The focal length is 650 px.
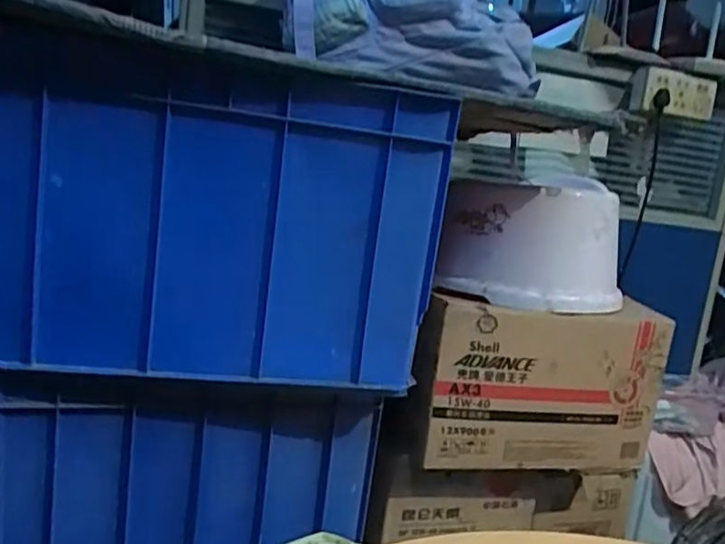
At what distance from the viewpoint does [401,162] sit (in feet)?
2.678

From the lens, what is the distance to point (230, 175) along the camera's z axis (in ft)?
2.559

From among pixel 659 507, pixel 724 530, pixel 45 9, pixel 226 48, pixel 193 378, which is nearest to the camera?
pixel 45 9

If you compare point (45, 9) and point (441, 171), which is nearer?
point (45, 9)

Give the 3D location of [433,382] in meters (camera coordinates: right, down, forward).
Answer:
(0.103, 0.161, 0.944)

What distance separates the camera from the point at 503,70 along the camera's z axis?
38.86 inches

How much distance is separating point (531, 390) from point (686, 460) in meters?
0.662

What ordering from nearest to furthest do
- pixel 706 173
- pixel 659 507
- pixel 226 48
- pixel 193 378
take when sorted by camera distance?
pixel 226 48, pixel 193 378, pixel 659 507, pixel 706 173

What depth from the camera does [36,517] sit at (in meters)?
0.821

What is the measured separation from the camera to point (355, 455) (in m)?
0.938

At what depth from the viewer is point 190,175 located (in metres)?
0.810

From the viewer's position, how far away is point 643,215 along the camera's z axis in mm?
1485

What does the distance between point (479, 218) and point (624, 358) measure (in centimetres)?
31.1

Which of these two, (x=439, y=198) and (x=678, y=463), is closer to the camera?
(x=439, y=198)

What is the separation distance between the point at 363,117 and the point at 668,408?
1.073 m

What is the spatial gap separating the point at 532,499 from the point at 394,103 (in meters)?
0.701

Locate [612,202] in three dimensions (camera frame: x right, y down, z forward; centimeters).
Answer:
(39.9, -11.1, 102.7)

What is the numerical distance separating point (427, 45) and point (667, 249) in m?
0.865

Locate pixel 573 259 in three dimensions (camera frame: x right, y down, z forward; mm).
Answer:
(319, -19, 977)

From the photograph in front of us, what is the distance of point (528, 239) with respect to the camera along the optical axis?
99.9 cm

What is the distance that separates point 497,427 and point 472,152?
25.42 inches

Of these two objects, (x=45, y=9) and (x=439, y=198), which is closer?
(x=45, y=9)

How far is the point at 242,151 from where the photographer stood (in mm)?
755
